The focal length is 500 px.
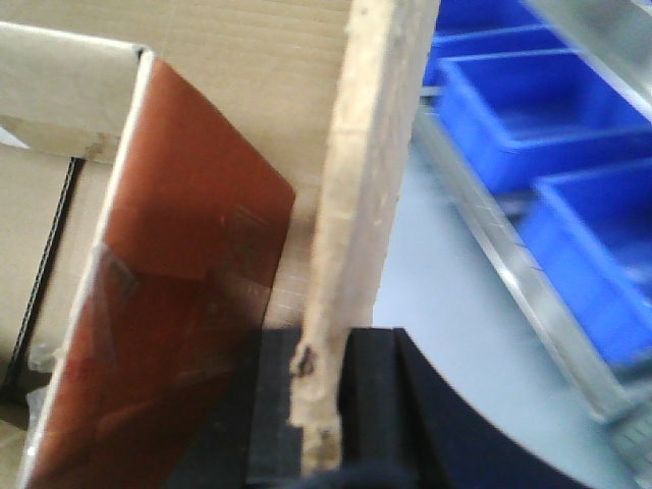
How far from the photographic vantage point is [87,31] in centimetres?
30.5

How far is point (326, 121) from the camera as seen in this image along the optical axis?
28.7 centimetres

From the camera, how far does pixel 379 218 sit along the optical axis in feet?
0.41

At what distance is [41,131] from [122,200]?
0.18 metres

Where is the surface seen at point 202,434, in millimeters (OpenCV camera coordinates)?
(-19, 31, 77)

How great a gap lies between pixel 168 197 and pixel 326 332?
0.217 feet

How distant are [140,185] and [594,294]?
102.7 cm

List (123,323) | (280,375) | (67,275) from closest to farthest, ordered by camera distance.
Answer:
(280,375)
(123,323)
(67,275)

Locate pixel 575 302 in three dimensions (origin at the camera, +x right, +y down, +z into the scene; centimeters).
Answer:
(50.8, 15.1, 103.7)

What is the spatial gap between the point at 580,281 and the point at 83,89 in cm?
102.7

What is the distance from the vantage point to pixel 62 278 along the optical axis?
0.29 meters

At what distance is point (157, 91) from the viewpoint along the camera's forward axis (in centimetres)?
12.6

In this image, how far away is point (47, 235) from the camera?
0.29 m

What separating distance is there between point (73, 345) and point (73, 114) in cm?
13.1

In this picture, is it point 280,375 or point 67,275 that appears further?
point 67,275

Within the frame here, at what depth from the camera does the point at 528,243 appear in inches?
46.34

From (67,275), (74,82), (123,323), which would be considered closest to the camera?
(123,323)

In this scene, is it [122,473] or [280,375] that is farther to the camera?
[122,473]

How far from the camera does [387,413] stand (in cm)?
8.5

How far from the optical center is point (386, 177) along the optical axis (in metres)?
0.12

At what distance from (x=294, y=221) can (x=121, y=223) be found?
167 mm

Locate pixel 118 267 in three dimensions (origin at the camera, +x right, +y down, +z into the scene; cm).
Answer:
(-4.9, 0.9, 12.0)

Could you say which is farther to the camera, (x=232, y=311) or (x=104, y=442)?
(x=232, y=311)
